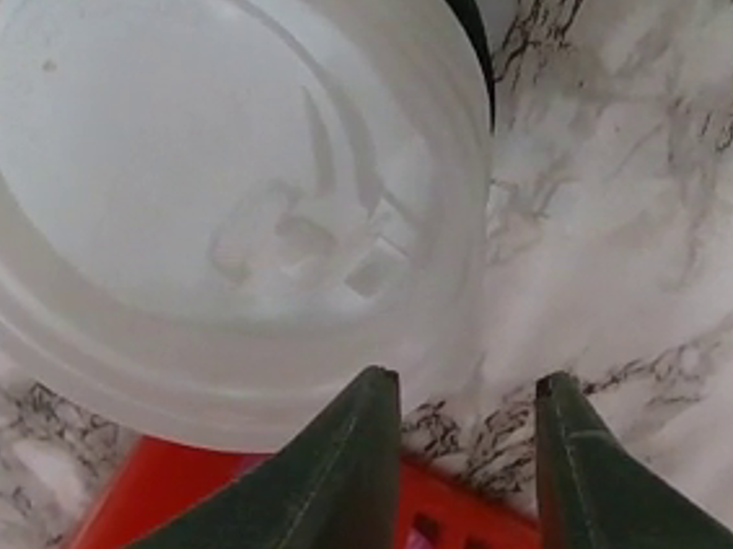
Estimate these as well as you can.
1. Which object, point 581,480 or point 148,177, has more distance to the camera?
Point 148,177.
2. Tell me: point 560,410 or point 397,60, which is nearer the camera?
Point 560,410.
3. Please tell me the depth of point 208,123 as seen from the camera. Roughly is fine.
Approximately 155 mm.
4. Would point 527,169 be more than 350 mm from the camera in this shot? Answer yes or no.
No.
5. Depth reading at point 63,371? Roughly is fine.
Approximately 190 mm.
